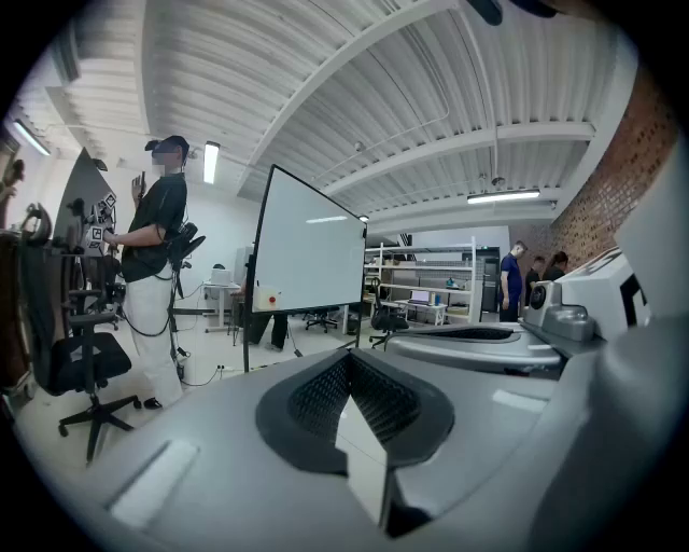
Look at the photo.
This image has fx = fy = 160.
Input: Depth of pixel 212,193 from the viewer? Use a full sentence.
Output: From the lens, pixel 212,193 is about 273cm away.
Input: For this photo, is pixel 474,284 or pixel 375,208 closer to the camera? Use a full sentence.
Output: Pixel 474,284 and pixel 375,208 differ in depth, and the closer of them is pixel 474,284.
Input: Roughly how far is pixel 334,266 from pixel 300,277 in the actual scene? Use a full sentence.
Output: A straight line from pixel 334,266 to pixel 300,277 would be 37cm long.
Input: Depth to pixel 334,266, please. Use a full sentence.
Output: From where the picture was taken, pixel 334,266 is about 138cm away.
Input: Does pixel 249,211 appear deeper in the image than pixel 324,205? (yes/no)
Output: yes
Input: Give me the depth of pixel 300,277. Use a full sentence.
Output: Pixel 300,277 sits 109cm from the camera.
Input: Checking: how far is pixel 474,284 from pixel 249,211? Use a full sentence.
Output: The straight-line distance between pixel 474,284 and pixel 249,211 is 496cm.
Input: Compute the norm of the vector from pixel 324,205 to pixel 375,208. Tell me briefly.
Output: Straight-line distance, pixel 324,205 to pixel 375,208: 309cm.
